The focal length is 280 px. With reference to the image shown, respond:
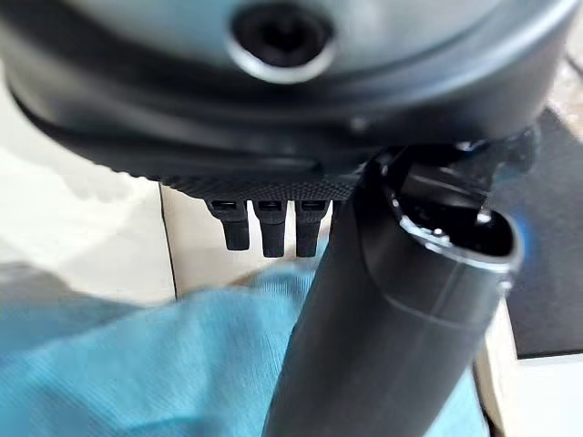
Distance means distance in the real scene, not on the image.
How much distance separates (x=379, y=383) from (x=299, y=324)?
0.028 meters

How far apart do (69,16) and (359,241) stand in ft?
0.221

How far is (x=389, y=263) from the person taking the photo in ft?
0.207

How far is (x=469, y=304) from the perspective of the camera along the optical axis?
0.061 meters

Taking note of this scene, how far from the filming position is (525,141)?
0.059 meters

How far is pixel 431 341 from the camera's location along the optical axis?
0.214ft

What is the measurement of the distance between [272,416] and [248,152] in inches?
3.45

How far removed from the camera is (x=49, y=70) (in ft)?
0.162

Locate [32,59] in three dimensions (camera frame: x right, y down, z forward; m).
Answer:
(-0.049, -0.030, 0.048)

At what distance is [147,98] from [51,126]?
0.027 metres

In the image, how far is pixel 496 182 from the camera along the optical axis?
6.2 centimetres

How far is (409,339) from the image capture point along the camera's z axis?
6.6cm

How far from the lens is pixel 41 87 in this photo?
53mm

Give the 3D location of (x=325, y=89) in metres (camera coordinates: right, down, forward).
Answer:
(0.004, -0.027, 0.053)

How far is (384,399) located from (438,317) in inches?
1.11

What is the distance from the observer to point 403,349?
0.067 m

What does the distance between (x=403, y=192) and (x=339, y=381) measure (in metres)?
0.053

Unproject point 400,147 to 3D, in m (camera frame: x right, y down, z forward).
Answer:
(0.022, -0.019, 0.063)
